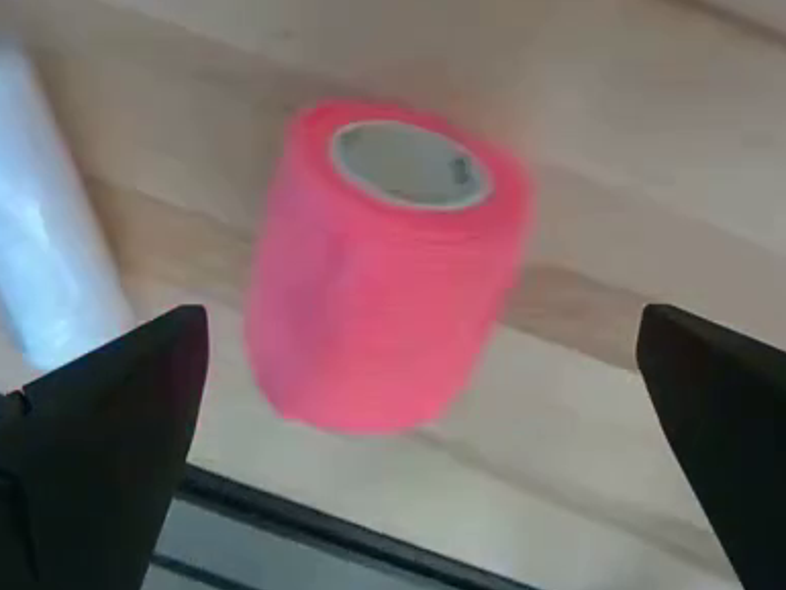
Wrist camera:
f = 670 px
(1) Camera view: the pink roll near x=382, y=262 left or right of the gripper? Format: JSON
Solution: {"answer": "left"}
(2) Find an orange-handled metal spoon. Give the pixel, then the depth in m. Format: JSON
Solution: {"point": null, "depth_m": null}
